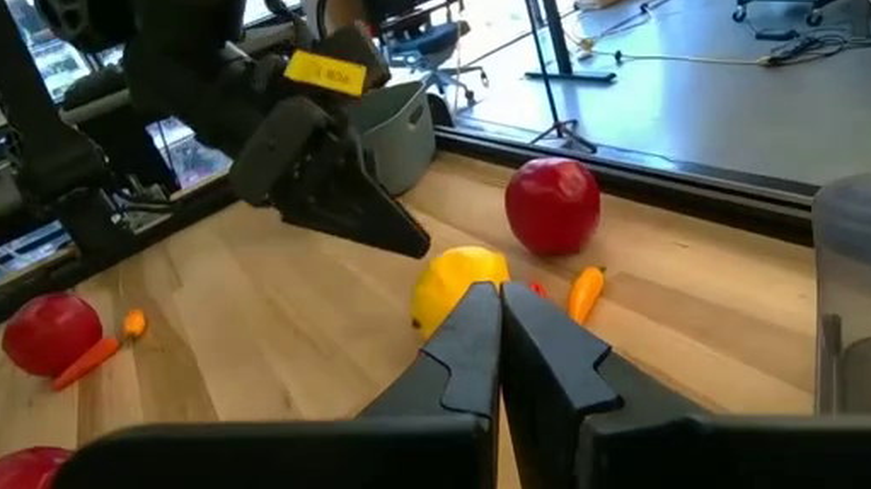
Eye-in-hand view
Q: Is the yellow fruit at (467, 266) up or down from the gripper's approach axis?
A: down
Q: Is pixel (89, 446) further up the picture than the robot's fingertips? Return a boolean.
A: False
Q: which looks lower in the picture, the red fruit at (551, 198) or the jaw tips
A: The jaw tips
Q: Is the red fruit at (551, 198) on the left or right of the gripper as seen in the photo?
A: right
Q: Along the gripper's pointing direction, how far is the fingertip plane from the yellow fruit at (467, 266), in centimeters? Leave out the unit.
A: 20.0
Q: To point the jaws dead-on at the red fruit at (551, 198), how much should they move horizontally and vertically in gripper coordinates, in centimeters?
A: right 5.3, down 6.6
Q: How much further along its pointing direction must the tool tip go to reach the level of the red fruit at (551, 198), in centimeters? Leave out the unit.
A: 24.8
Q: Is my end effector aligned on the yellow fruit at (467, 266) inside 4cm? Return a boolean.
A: False
